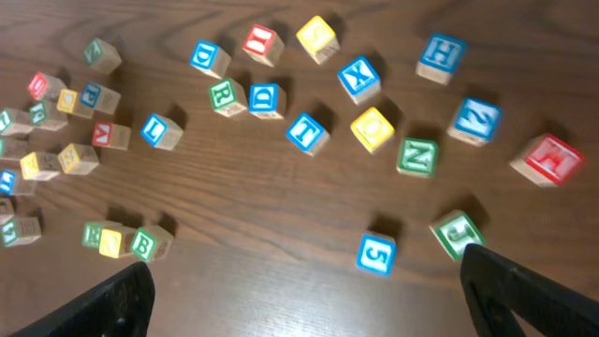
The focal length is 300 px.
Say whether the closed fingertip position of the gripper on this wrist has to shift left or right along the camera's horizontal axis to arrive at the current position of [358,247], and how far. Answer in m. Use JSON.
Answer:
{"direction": "right", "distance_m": 0.063}

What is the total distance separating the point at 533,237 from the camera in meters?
0.265

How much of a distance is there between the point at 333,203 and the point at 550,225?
0.191 metres

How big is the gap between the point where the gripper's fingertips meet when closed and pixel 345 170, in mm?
230

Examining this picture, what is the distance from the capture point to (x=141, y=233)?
0.349 m

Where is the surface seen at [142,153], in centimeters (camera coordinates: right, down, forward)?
(-20.1, -1.7, 39.5)

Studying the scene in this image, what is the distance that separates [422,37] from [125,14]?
1.301ft

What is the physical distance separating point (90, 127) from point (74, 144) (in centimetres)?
4.1

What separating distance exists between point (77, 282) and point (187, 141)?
0.251 metres

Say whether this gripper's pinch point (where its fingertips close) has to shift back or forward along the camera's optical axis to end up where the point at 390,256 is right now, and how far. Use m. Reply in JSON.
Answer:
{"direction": "forward", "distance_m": 0.173}

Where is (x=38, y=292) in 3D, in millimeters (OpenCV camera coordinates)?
(-367, 179, 428)

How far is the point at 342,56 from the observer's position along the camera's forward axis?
329 millimetres

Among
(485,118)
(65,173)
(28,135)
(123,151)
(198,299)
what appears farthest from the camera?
(28,135)

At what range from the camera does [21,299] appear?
43.7 centimetres

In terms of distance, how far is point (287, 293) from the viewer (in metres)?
0.324

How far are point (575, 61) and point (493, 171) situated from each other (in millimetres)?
119

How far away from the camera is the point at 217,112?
0.368 m

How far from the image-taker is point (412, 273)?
0.952 feet

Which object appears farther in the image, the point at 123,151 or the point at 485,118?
the point at 123,151

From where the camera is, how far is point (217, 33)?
37.7 cm

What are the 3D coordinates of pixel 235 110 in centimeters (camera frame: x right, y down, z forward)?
(-7.1, -6.5, 35.2)

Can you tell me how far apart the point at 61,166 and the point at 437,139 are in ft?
1.648

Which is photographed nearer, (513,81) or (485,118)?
(485,118)

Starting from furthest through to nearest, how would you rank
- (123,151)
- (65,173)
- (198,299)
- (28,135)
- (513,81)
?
(28,135) → (65,173) → (123,151) → (198,299) → (513,81)

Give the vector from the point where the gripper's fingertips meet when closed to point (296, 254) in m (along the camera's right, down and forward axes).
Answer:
(0.000, 0.058, 0.230)

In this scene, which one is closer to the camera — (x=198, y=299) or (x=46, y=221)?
(x=198, y=299)

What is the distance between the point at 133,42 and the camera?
41.6 centimetres
